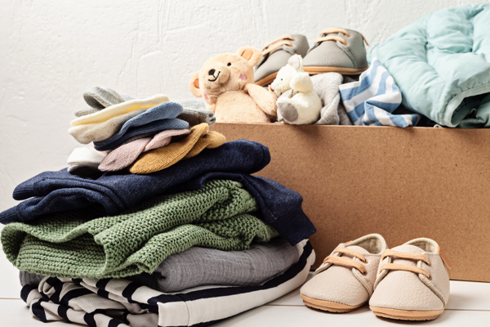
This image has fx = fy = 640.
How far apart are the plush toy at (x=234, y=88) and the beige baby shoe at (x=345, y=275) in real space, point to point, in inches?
About 11.1 in.

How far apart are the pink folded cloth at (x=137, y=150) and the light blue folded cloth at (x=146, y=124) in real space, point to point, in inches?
About 1.2 in.

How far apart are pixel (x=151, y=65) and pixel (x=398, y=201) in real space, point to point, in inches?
About 18.7 in.

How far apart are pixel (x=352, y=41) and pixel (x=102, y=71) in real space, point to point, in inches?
About 16.6 in.

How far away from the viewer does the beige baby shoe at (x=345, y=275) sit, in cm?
59.0 cm from the camera.

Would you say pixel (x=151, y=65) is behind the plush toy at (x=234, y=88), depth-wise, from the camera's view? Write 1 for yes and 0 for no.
1

